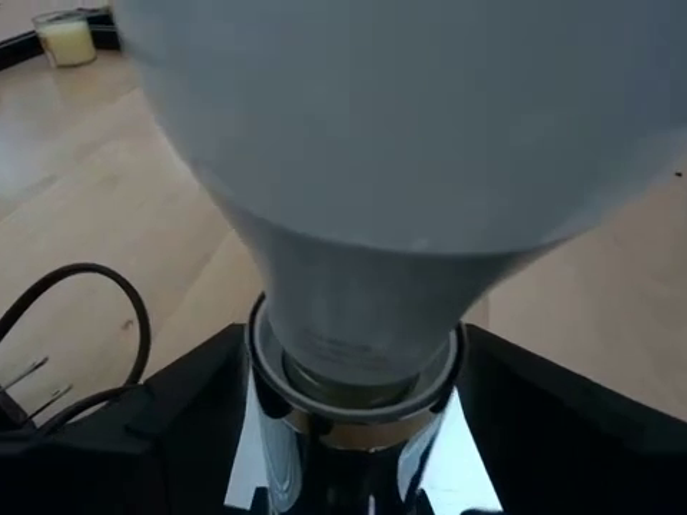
sideways offset the shiny chrome socket post vs gripper
Roughly is fine.
Answer: Left: 2 mm.
